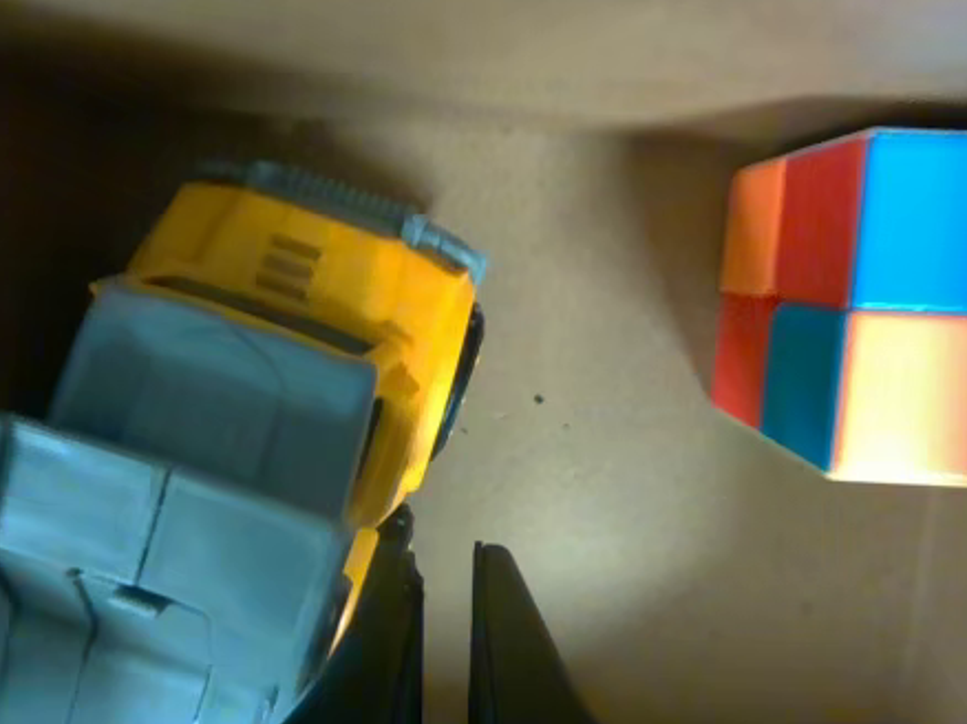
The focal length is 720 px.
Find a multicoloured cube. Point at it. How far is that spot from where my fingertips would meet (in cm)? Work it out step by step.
Where the fingertips would meet: pixel (424, 589), depth ≈ 9.5 cm
Multicoloured cube: pixel (930, 321), depth ≈ 10.0 cm
Ahead = object depth - fingertip depth = 10.0 - 9.5 = 0.5 cm
Right of the fingertips ≈ 7.2 cm
Down from the fingertips ≈ -3.6 cm
Total distance = √(ahead² + right² + down²) = √(0.5² + 7.2² + (-3.6)²) = 8.1 cm
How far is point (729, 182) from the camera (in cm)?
15.0
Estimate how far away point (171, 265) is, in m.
0.107
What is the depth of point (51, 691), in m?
0.099
